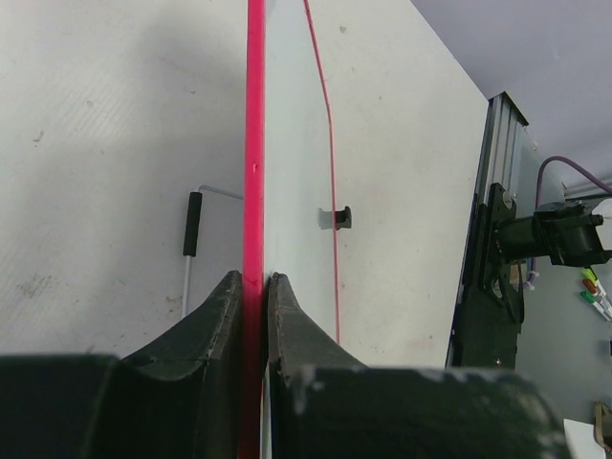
pixel 397,306 distance from lens (m): 0.486
deeper object, pixel 430,220 vs pixel 163,213: pixel 430,220
distance from pixel 163,213 to pixel 430,220 (m): 0.370
deeper of pixel 263,213 and pixel 574,22: pixel 574,22
